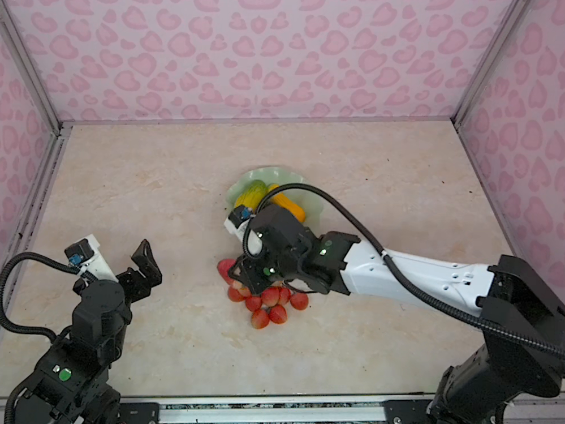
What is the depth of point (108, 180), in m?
1.109
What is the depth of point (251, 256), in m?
0.719
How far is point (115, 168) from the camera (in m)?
1.137
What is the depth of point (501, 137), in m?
1.096
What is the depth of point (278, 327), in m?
0.861
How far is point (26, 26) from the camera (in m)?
1.027
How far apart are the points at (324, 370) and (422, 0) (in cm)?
83.8
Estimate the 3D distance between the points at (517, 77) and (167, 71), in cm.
88.0
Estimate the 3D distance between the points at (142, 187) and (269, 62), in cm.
46.7
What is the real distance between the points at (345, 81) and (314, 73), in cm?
9.7
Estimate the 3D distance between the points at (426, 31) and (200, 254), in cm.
77.9
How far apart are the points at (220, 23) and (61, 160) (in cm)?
56.8
